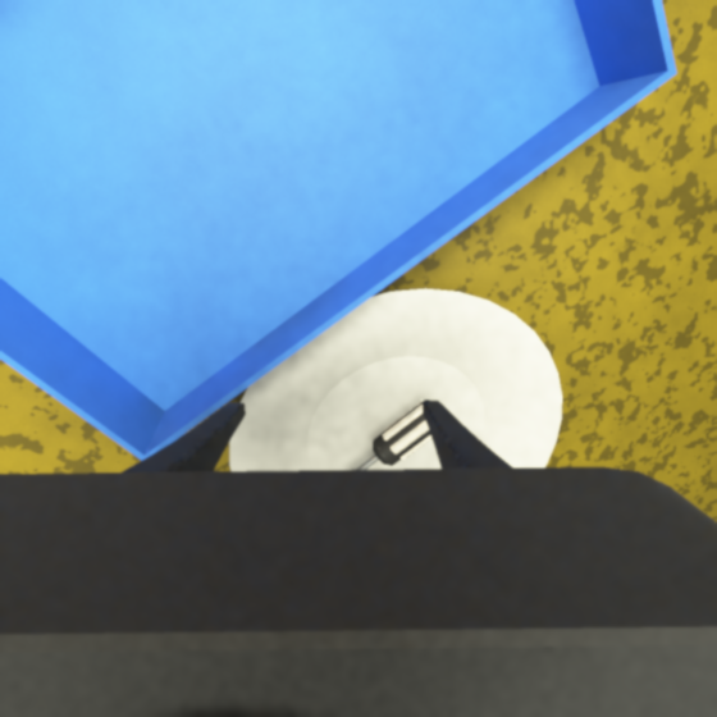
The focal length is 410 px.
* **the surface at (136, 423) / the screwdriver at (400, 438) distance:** 12.6 centimetres
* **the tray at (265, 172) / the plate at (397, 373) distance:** 11.3 centimetres
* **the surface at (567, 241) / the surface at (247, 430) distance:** 18.5 centimetres
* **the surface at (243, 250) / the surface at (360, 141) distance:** 6.6 centimetres
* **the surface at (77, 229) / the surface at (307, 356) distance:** 10.5 centimetres
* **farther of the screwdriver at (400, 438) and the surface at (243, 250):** the screwdriver at (400, 438)
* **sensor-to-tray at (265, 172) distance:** 16.3 centimetres
